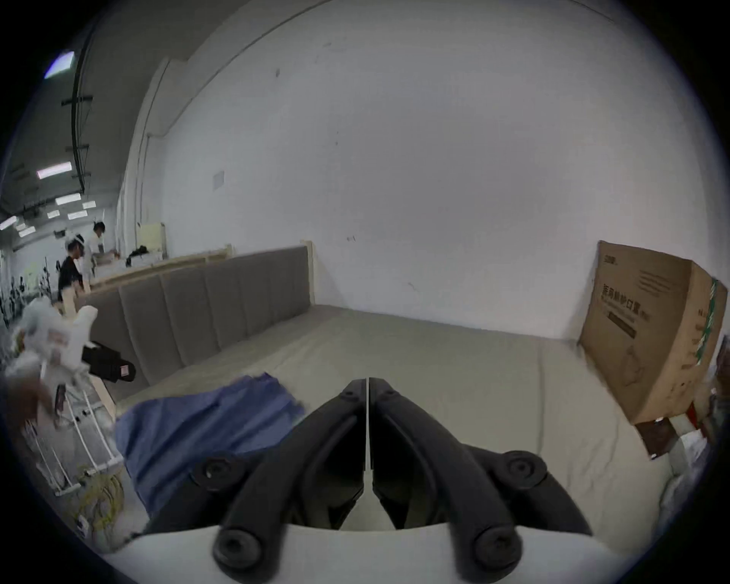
Prompt: Hey, which is nearer the camera, the spot at pixel <275, 117> or the spot at pixel <461, 302>?
A: the spot at pixel <461, 302> B: the spot at pixel <275, 117>
Response: A

Prompt: How far from the camera would you say the spot at pixel <411, 267> is?
A: 58.1 cm B: 100.5 cm C: 173.7 cm
Response: B

Prompt: What's the difference between how far the spot at pixel <209, 225> is and how far the spot at pixel <424, 108> is from the camera?
A: 178.6 cm B: 94.4 cm C: 338.1 cm
Response: B

Prompt: The spot at pixel <308, 339> is less than 100 cm from camera, true?
A: No B: Yes
Response: B

Prompt: What depth would a depth sensor at the camera report for the spot at pixel <475, 236>?
A: 84.1 cm B: 134.6 cm
Response: A

